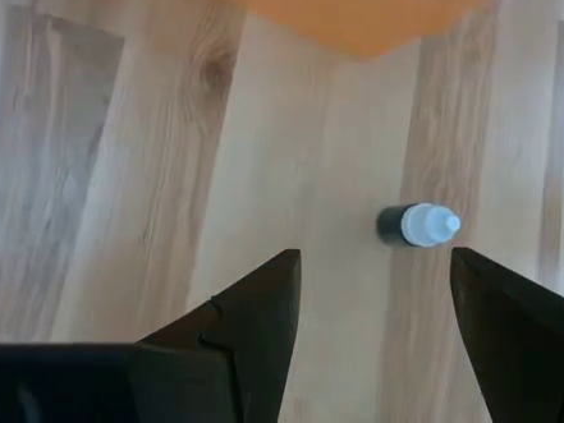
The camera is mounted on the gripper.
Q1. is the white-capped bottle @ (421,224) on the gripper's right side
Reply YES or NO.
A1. YES.

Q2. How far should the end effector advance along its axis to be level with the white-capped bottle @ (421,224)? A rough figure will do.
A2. Close to 5cm.

